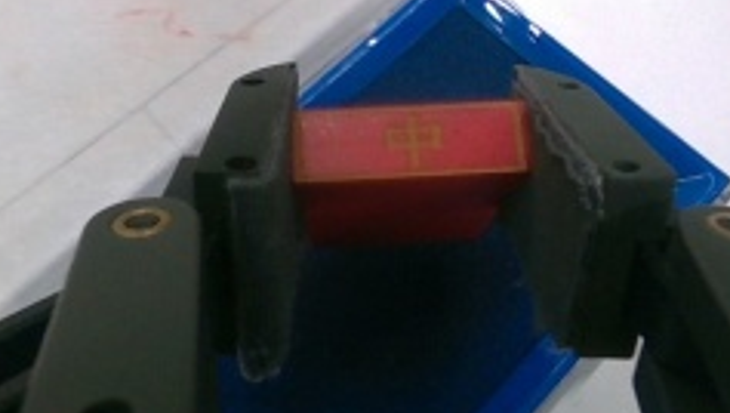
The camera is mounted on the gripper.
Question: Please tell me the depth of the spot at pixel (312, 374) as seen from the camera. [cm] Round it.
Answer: 13 cm.

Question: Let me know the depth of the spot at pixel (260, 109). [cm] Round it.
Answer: 10 cm from the camera.

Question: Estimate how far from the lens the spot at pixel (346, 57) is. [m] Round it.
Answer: Approximately 0.15 m.

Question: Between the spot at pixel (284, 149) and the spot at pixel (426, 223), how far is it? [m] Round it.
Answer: Roughly 0.03 m in a straight line.

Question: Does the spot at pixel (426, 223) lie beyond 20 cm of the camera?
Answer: No.

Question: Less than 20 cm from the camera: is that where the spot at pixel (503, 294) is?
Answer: Yes.

